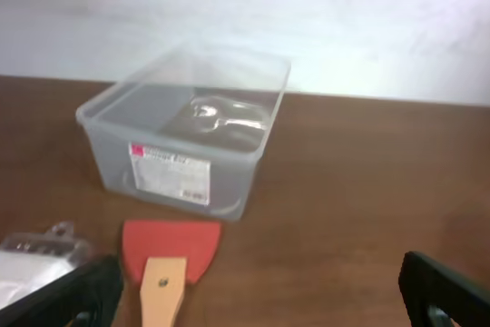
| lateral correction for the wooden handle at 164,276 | left by 8.2 centimetres |
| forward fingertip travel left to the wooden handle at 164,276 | 10.9 centimetres |
